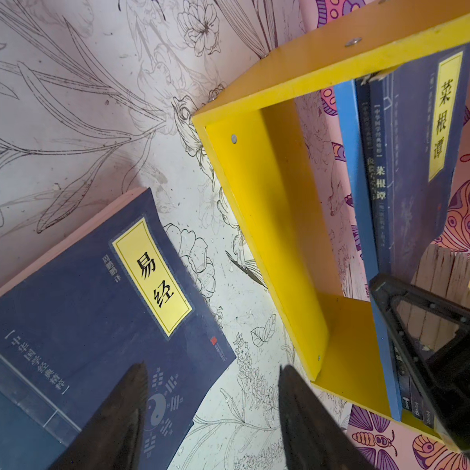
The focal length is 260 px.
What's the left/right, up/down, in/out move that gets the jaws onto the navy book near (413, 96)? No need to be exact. Right 0.14 metres / up 0.08 metres / forward 0.14 metres.
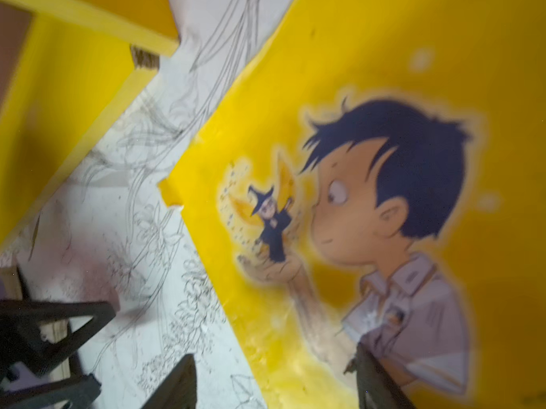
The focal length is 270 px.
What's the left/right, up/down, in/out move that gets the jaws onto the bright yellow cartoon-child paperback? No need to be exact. Right 0.04 metres / up 0.06 metres / forward 0.01 metres.
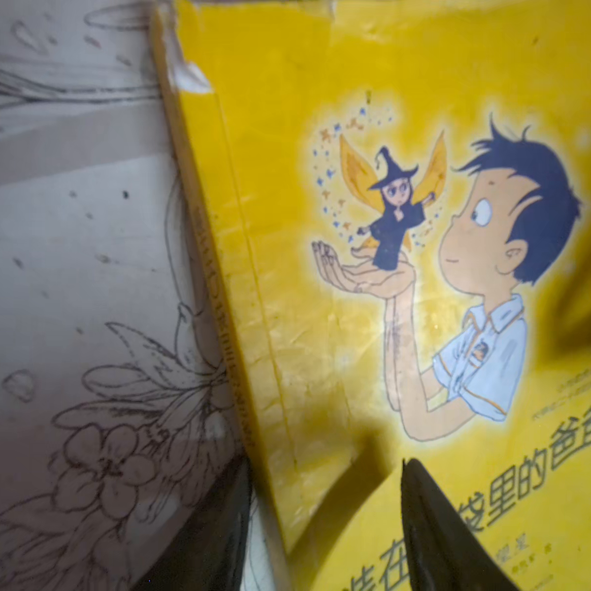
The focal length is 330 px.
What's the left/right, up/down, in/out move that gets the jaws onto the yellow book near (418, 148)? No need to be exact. Right 0.03 metres / up 0.08 metres / forward 0.03 metres.
